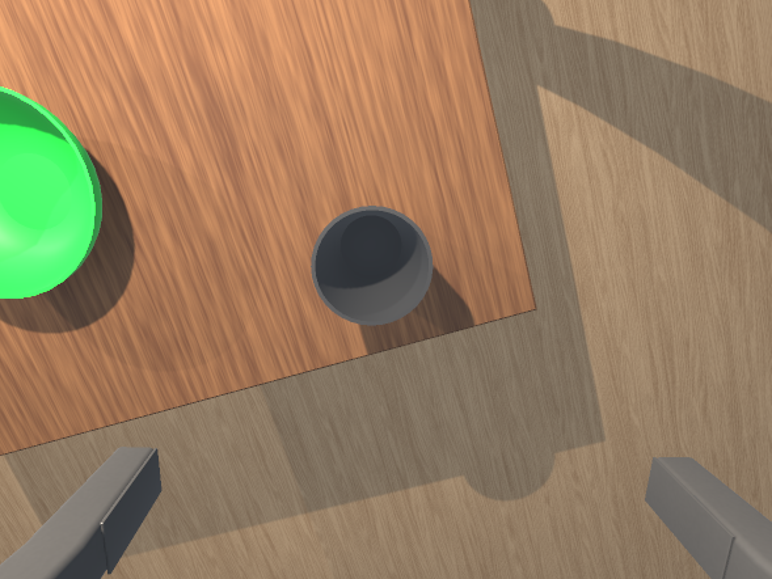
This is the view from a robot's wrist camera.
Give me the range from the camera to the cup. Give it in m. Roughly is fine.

0.46 m

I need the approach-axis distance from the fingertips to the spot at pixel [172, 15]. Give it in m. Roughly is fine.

0.36 m

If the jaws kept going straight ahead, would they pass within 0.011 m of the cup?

nope

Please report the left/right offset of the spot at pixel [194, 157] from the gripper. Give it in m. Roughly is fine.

left 0.16 m

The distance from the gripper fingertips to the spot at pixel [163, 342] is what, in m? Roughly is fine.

0.43 m

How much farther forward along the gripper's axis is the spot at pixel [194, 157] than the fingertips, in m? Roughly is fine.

0.36 m

